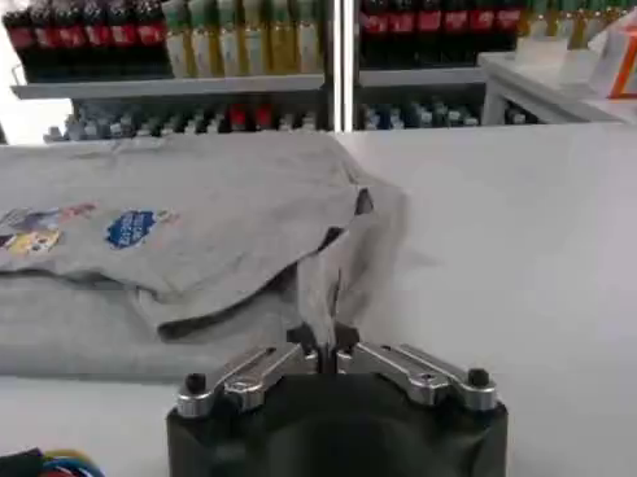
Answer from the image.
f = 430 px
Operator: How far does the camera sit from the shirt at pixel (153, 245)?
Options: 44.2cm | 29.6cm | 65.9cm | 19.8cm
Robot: 29.6cm
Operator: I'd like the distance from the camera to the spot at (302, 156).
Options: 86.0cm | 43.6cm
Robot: 43.6cm
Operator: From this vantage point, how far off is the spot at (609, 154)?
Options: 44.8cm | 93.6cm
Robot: 44.8cm
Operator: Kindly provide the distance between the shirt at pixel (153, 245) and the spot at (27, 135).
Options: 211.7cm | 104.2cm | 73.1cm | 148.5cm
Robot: 211.7cm
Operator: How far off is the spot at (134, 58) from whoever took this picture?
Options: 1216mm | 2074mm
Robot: 1216mm
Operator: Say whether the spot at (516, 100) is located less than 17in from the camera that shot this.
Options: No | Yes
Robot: No
